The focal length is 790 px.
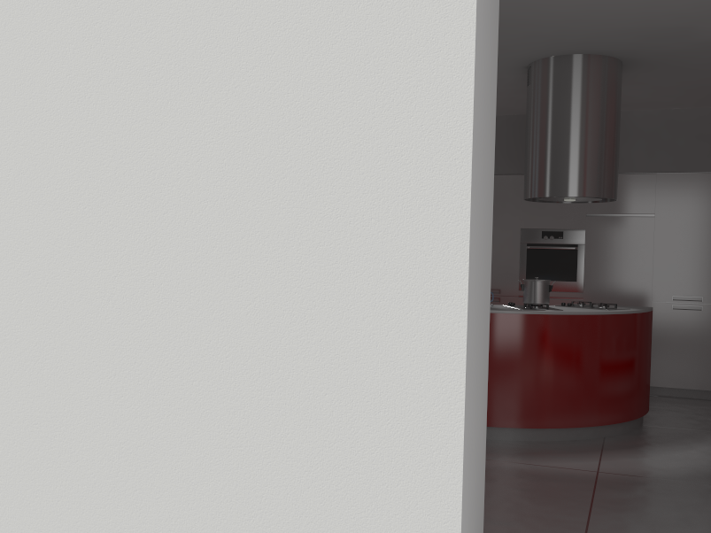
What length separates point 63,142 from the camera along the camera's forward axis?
2.24m

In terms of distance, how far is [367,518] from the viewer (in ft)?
6.37

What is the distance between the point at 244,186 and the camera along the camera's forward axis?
2049 millimetres

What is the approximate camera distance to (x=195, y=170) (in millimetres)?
2098

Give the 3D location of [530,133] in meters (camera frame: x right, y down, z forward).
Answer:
(1.23, -0.93, 5.51)

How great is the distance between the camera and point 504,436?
17.3 ft

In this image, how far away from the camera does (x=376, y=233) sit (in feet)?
6.32

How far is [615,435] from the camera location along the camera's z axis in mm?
5504

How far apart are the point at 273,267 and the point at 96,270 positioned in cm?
55

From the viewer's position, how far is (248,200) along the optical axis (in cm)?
205

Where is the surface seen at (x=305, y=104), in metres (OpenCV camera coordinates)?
(-0.13, -0.41, 1.99)

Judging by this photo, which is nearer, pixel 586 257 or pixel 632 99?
pixel 632 99

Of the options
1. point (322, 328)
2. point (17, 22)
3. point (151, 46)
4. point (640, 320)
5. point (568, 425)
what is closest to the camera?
point (322, 328)

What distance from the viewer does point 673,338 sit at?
707cm

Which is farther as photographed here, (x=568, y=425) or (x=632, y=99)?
(x=632, y=99)

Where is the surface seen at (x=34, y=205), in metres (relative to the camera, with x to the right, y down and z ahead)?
(-0.93, -0.18, 2.28)

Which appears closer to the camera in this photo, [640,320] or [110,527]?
[110,527]

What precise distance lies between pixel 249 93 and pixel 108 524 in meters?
1.26

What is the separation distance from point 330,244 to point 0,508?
1318mm

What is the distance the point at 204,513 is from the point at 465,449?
2.42ft

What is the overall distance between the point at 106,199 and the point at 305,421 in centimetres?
84

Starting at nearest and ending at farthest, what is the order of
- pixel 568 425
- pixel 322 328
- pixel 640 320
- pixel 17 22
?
pixel 322 328 < pixel 17 22 < pixel 568 425 < pixel 640 320

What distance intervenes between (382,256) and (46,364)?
3.50 ft
